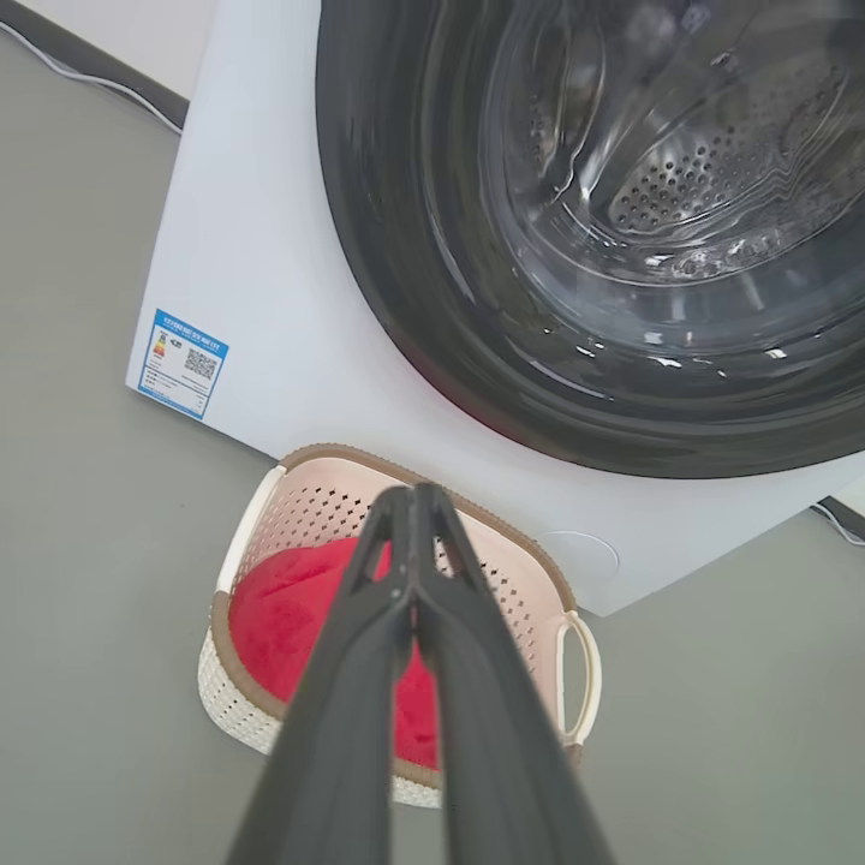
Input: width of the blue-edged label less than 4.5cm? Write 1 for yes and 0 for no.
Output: 0
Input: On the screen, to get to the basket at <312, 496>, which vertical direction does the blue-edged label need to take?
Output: Down
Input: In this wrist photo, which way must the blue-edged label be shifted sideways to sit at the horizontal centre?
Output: Right
